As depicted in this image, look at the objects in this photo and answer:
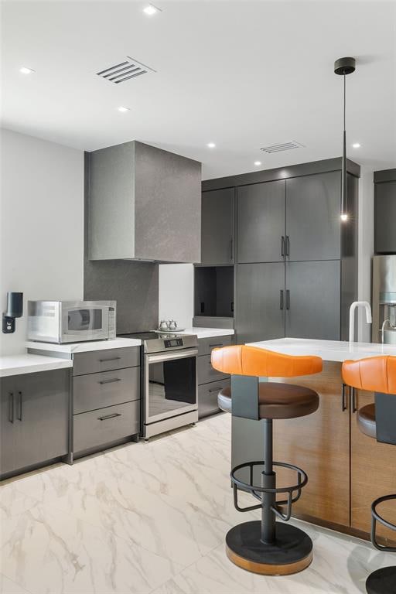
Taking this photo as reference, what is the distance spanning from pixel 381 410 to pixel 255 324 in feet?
10.7

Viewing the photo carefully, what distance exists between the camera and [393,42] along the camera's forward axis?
2.43m

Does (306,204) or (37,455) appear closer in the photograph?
(37,455)

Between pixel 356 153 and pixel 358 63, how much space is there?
5.94 feet

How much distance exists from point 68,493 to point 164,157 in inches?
112

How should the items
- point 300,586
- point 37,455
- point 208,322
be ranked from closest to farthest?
point 300,586, point 37,455, point 208,322

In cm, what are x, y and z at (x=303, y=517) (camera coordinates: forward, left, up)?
(254, -56, -117)

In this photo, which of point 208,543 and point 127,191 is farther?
point 127,191

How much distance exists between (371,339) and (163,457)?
260cm

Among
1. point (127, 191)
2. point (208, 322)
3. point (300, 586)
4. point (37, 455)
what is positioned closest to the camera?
point (300, 586)

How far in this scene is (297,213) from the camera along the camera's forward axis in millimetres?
4797

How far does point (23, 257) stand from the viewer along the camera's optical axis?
12.5 feet

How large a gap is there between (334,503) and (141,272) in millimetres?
2975

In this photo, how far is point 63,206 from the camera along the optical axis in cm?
410

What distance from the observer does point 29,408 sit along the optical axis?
3.23 meters

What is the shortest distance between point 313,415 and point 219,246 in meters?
3.16

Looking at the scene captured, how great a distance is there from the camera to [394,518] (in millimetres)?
2207

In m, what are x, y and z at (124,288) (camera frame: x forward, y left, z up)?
(4.62, 0.71, 0.08)

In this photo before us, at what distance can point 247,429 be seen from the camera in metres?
2.84

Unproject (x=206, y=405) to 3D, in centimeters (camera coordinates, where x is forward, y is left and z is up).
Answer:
(474, -9, -108)

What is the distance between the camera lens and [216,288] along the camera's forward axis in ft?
19.7

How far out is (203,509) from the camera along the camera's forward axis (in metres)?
2.72
